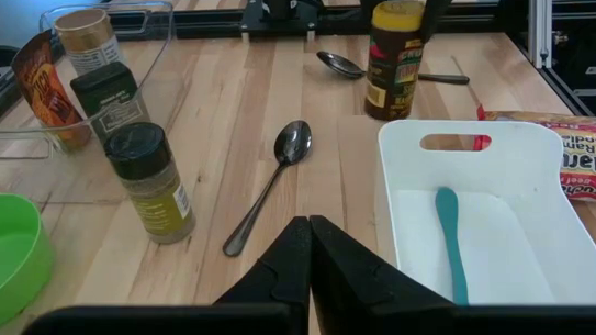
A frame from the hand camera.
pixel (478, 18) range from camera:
581 mm
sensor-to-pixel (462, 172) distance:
331 mm
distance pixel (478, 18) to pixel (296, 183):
445 mm
